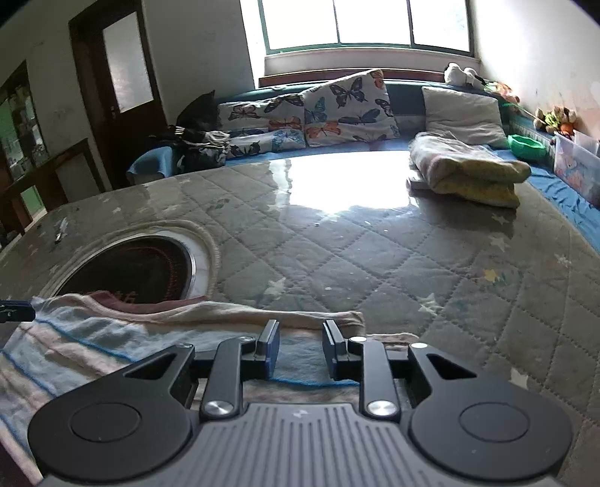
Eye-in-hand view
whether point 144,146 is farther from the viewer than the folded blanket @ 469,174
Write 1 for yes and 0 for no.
1
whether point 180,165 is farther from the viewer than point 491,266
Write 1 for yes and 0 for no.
1
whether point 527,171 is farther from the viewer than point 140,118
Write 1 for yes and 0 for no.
0
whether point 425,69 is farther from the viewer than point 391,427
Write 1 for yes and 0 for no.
1
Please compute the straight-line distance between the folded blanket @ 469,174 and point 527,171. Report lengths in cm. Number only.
10
